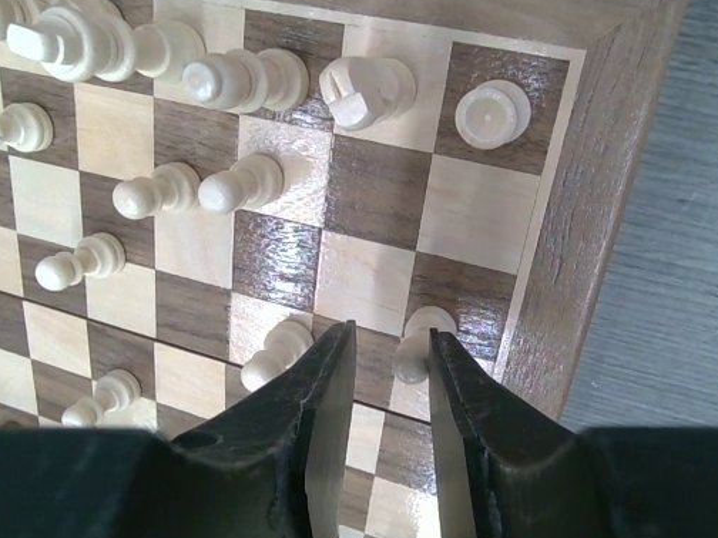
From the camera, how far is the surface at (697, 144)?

Roughly 15.4 centimeters.

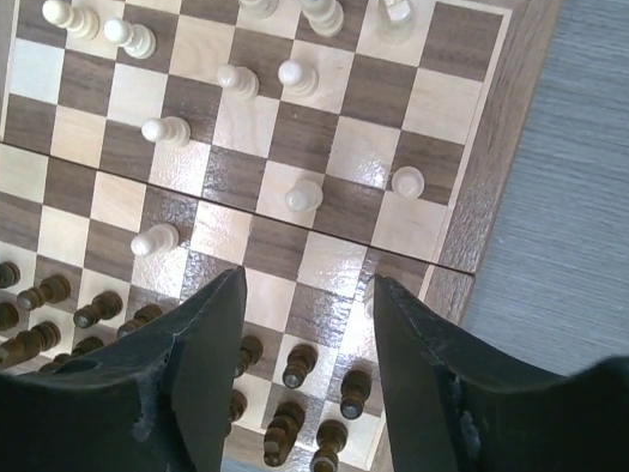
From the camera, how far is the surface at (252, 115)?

Roughly 23.4 centimeters.

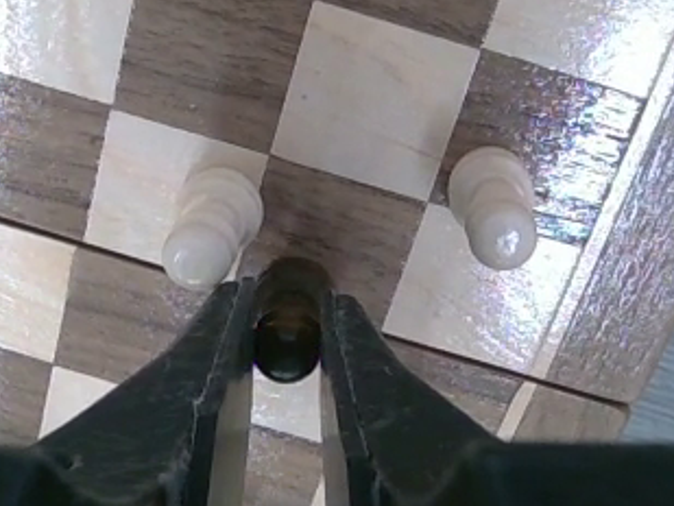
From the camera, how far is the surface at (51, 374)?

Roughly 17.8 centimeters.

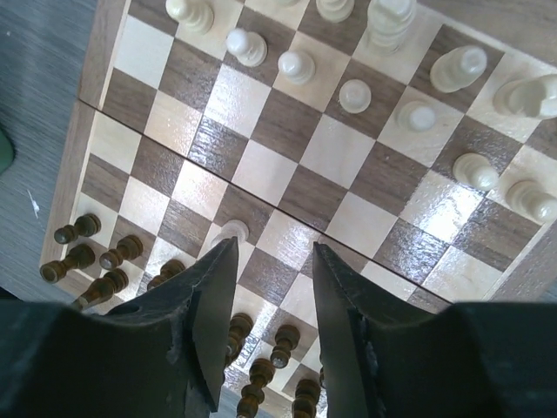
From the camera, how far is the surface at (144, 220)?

Roughly 22.1 centimeters.

